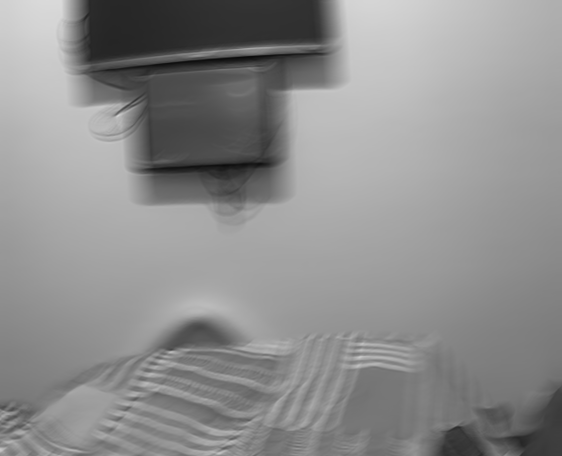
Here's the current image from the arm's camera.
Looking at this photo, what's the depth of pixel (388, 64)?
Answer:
~149 centimetres
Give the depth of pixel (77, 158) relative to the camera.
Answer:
~155 centimetres
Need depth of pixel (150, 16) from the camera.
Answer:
~143 centimetres
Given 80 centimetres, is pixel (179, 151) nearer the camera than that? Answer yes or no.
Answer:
No
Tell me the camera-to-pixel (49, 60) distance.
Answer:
~152 centimetres
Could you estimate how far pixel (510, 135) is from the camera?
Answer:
~150 centimetres
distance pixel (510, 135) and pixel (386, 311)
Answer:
~65 centimetres
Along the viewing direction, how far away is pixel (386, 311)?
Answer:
~157 centimetres
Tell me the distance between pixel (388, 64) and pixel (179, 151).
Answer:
~65 centimetres
